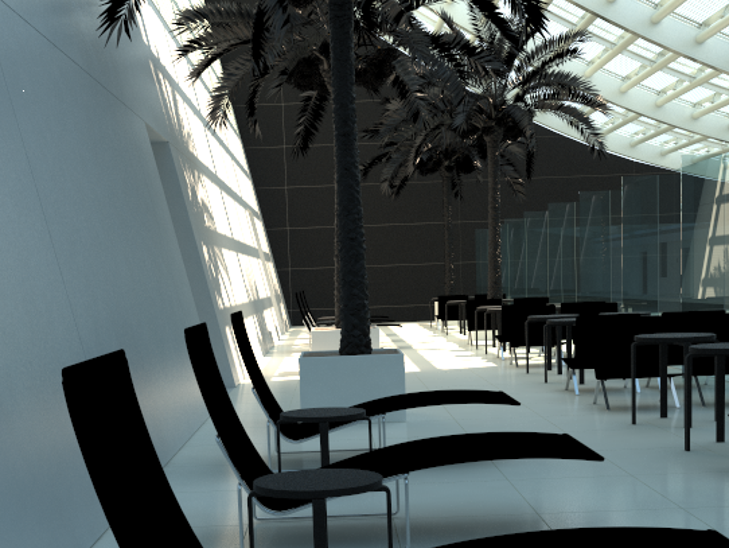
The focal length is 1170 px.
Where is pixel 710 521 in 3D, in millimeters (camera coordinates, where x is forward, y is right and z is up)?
(6196, 1854, -1323)

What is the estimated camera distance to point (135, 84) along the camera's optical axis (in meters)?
13.6

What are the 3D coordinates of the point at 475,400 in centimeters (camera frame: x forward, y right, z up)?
(841, 80, -91)

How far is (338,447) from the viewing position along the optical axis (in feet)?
31.1

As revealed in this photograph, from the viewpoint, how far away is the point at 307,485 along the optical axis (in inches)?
190

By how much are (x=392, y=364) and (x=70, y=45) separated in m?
3.98

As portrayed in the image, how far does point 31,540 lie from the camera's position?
510 centimetres

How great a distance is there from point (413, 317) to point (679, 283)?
20.8 m

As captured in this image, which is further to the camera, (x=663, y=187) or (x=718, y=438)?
(x=663, y=187)

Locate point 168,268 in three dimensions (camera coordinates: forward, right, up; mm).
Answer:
(12084, -2007, 44)

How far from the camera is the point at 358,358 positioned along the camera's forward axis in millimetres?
11049

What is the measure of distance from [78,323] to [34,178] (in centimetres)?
91

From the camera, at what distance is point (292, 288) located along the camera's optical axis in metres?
36.2

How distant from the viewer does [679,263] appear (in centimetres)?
1577

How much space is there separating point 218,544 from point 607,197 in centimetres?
1467

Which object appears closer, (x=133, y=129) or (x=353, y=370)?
(x=353, y=370)

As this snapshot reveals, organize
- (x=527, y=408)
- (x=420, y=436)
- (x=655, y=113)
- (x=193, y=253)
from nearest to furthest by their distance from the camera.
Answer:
(x=420, y=436), (x=527, y=408), (x=193, y=253), (x=655, y=113)

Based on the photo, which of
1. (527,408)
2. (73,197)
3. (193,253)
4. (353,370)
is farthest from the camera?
(193,253)

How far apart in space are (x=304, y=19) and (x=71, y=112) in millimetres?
7862

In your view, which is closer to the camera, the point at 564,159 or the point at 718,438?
the point at 718,438

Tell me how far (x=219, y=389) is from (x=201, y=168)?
1319 centimetres

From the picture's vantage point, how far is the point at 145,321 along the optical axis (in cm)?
978

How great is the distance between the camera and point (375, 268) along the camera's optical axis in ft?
119
